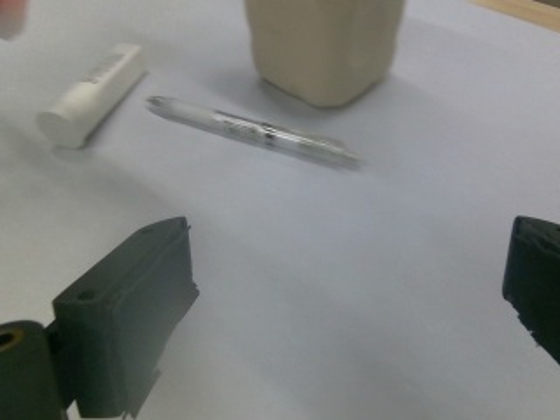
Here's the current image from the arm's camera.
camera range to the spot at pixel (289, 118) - 0.248 m.
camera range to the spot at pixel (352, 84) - 0.234 m.
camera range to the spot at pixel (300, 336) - 0.160 m.
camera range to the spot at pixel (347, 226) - 0.192 m.
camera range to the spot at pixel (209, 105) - 0.260 m.
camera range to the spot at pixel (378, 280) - 0.172 m.
